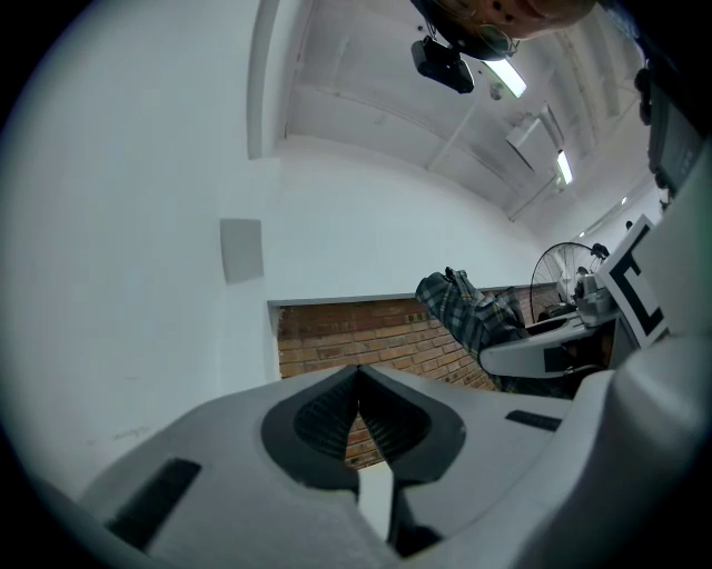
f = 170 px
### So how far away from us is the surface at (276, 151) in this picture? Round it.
about 1.1 m

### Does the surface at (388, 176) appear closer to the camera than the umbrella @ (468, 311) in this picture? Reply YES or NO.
NO

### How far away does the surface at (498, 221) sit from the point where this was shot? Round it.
about 2.1 m

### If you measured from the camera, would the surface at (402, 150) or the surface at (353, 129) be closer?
the surface at (353, 129)

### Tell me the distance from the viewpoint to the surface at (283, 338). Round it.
about 0.7 m

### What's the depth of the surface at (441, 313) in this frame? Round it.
about 0.2 m

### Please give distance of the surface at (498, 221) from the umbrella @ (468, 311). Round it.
about 3.1 m

